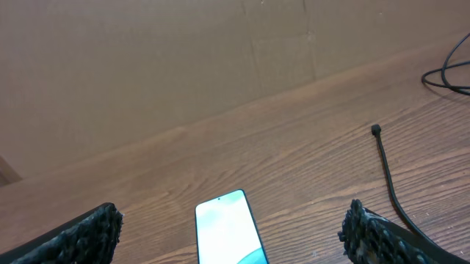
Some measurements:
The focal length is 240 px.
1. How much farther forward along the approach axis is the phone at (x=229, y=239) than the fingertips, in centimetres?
Around 12.6 cm to go.
